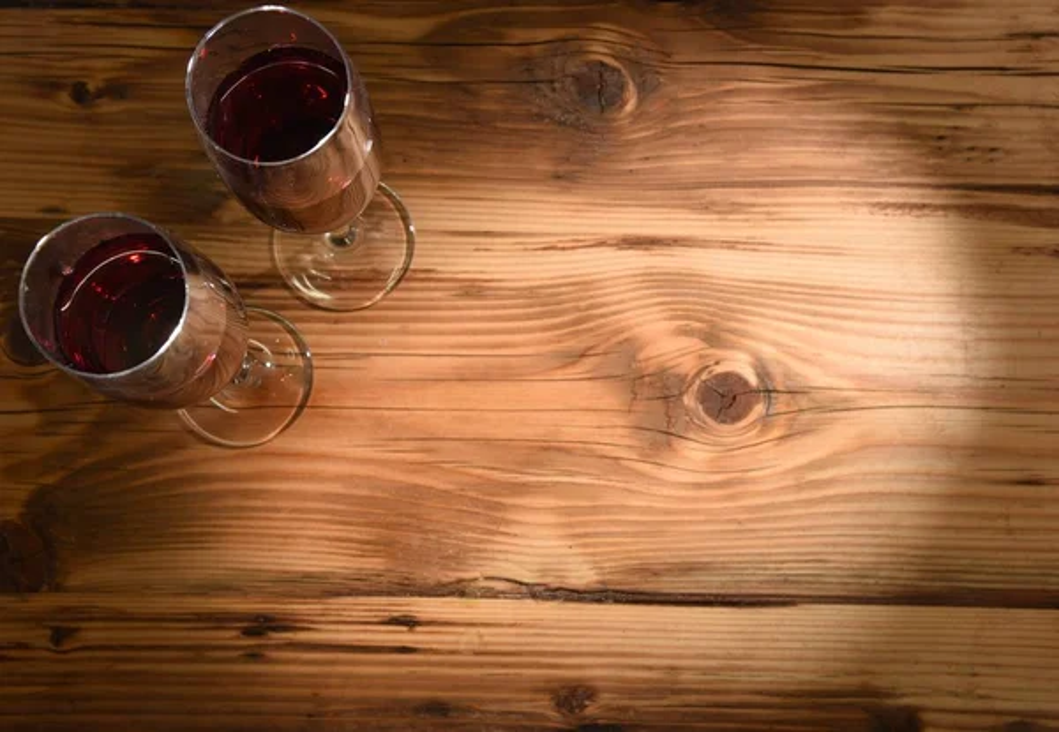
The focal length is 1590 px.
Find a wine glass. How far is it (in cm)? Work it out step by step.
Location: (163, 330)
Edge pixels: (32, 253), (300, 408)
Apparent size = √((300 − 32)² + (408 − 253)²) = 310 px
Actual size ≈ 12.8 cm
Distance = focal length × actual size ÷ apparent size = 1590 × 12.8 ÷ 310 = 65.7 cm
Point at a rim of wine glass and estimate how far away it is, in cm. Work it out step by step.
Location: (112, 373)
Edge pixels: (18, 288), (189, 304)
Apparent size = √((189 − 18)² + (304 − 288)²) = 172 px
Actual size ≈ 6.8 cm
Distance = focal length × actual size ÷ apparent size = 1590 × 6.8 ÷ 172 = 62.9 cm
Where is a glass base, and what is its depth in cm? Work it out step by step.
Location: (350, 256)
Edge pixels: (288, 283), (413, 230)
Apparent size = √((413 − 288)² + (283 − 230)²) = 136 px
Actual size ≈ 6.4 cm
Distance = focal length × actual size ÷ apparent size = 1590 × 6.4 ÷ 136 = 74.8 cm
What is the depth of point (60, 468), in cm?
72.6
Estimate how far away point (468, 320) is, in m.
0.735
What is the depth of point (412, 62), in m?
0.758
